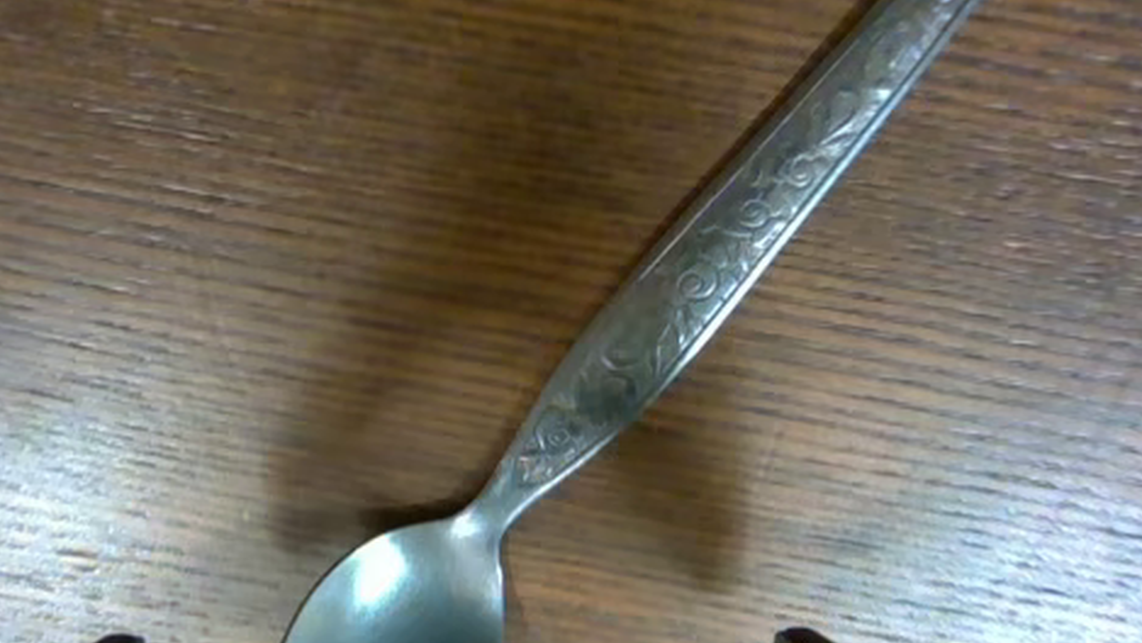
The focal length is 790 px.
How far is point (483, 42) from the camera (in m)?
0.08
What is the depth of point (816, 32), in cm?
7.9
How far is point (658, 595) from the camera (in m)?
0.11
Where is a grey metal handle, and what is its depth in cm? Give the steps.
Position in the image: (653, 327)
Endpoints: (699, 196), (772, 257)
Apparent size = √((772 - 699)² + (257 - 196)²) = 95 px
Physical size ≈ 1.1 cm
Distance from the camera = focal length × physical size / apparent size = 790 × 1.1 / 95 = 9.1 cm
